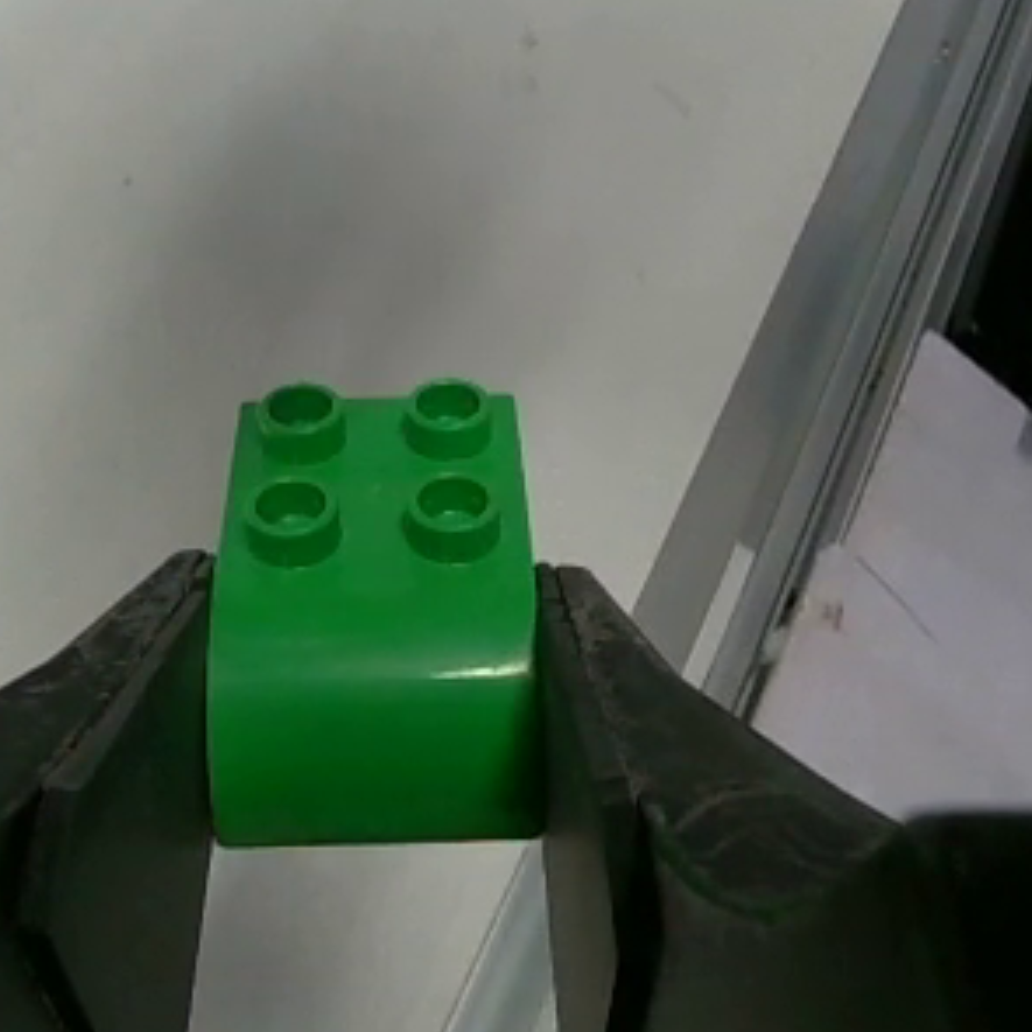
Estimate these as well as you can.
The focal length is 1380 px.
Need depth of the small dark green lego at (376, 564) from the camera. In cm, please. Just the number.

13.6

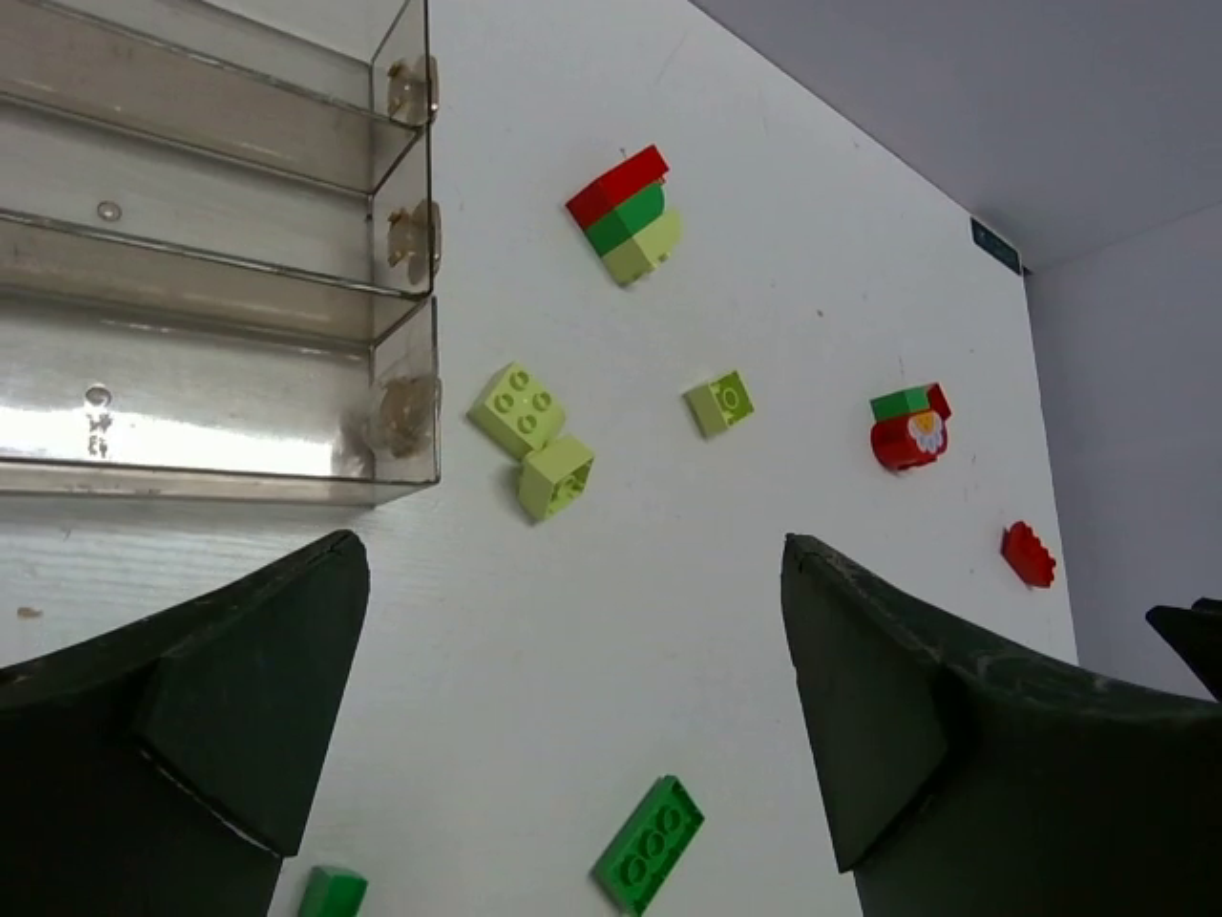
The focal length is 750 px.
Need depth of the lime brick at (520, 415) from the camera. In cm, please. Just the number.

38.0

